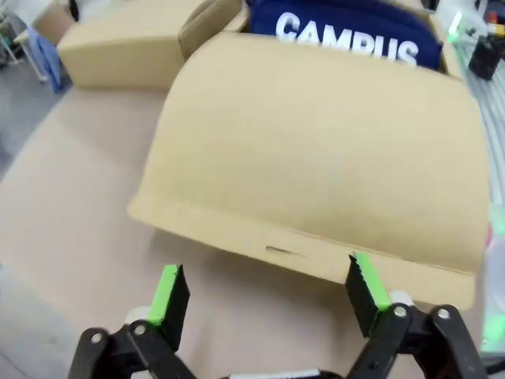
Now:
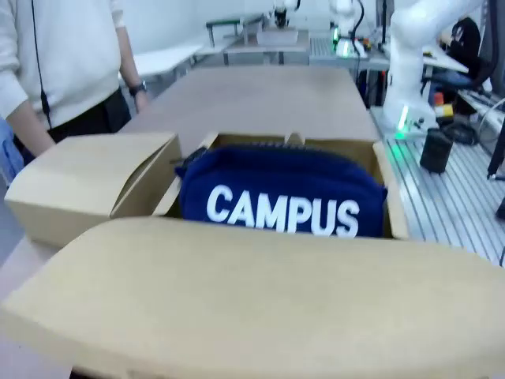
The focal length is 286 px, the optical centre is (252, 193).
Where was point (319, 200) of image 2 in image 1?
[381, 38]
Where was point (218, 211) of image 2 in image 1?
[286, 32]
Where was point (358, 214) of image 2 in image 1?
[417, 55]
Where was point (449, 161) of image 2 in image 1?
[496, 73]
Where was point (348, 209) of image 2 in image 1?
[408, 49]
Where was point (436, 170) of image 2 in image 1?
[483, 77]
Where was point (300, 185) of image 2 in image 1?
[363, 24]
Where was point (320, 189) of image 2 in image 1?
[382, 30]
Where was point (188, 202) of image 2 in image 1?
[258, 23]
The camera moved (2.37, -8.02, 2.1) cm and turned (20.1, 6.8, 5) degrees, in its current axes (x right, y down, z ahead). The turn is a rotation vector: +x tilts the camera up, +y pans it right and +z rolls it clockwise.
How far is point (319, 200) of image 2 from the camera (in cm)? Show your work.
Match in image 1: (381, 38)
Lens distortion: too large to triangulate
Depth ≈ 27.6 cm
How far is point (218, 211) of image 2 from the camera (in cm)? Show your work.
Match in image 1: (286, 32)
Lens distortion: too large to triangulate
Depth ≈ 27.8 cm
